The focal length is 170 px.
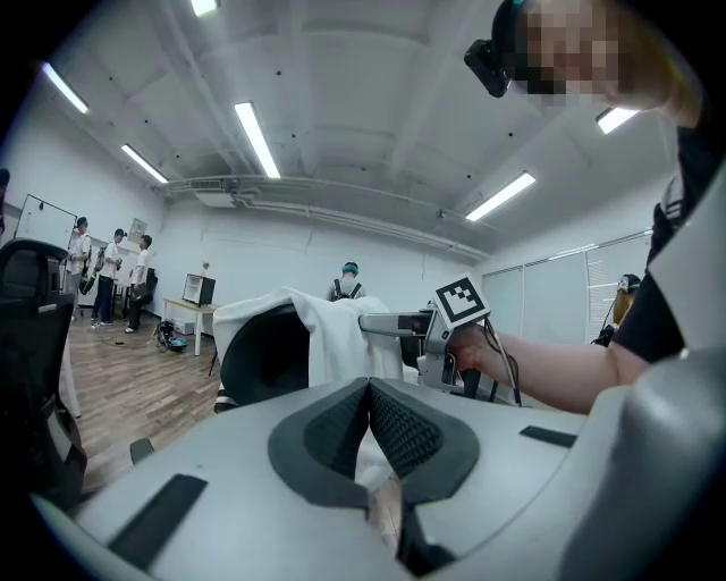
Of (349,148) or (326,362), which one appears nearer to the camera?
(326,362)

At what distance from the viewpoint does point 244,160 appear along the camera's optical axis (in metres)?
2.377

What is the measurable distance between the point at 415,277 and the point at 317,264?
2118 mm

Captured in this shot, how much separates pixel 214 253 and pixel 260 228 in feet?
3.993

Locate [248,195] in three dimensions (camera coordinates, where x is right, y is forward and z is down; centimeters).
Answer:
(-233.6, 281.7, -194.1)

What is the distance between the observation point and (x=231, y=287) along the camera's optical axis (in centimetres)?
308.1

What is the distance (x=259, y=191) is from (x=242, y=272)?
1.741 metres

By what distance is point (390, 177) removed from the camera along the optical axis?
2.997 m

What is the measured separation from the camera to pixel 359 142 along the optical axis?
92.72 inches

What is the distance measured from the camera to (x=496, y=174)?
88.63 inches

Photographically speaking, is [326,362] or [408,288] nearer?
[326,362]

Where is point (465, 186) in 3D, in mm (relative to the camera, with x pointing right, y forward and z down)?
(1996, 2795, -2079)

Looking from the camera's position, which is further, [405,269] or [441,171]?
[405,269]

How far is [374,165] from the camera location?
2.814 meters

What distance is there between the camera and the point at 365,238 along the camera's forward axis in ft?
11.871

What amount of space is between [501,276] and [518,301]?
686 mm

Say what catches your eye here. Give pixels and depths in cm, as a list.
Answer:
- draped garment (329, 336): 20.1 cm

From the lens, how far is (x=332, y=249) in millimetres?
3494
